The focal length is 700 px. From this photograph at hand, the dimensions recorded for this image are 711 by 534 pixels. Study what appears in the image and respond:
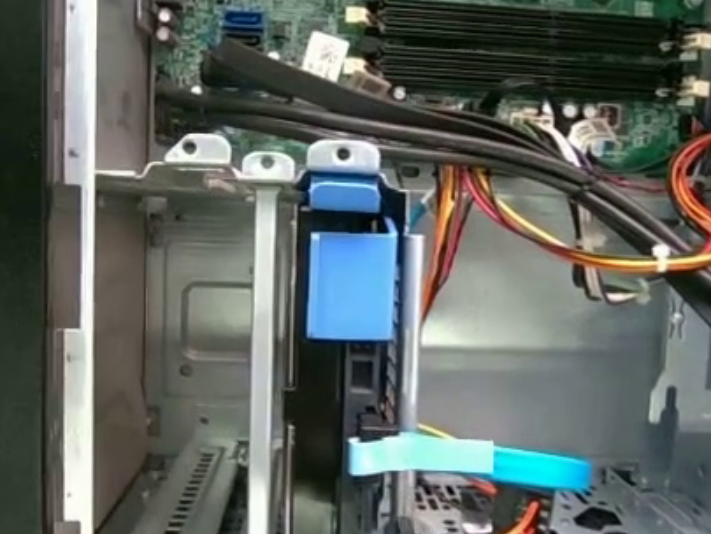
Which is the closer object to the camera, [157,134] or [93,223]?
[93,223]

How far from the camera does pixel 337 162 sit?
0.548 ft

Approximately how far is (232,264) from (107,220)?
78mm

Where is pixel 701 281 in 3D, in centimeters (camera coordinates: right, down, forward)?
(12.0, 0.5, 23.6)

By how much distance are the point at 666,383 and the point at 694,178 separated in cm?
9.4

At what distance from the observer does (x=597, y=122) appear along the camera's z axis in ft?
0.97

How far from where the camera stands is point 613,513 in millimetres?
299

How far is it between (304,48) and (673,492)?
0.884ft

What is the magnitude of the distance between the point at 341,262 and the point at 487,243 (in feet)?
0.59

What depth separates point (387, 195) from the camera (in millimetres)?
179

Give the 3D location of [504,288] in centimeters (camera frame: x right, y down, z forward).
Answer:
(7.3, 1.1, 33.6)

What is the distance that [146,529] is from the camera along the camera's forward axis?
0.23 meters

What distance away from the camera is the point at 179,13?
0.30 meters

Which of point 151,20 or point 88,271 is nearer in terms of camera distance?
point 88,271

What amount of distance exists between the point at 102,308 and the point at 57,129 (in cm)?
10.8

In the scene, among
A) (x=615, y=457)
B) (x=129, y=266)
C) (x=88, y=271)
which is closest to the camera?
(x=88, y=271)

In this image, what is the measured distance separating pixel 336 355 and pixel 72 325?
62 mm

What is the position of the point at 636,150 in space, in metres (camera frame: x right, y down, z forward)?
(0.130, -0.054, 0.318)

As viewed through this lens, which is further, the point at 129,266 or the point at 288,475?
the point at 129,266

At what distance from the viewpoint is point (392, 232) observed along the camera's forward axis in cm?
17.5

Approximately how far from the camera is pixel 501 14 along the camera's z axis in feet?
0.99

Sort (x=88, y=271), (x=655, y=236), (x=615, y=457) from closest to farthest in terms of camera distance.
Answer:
1. (x=88, y=271)
2. (x=655, y=236)
3. (x=615, y=457)

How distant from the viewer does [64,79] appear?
6.00 inches
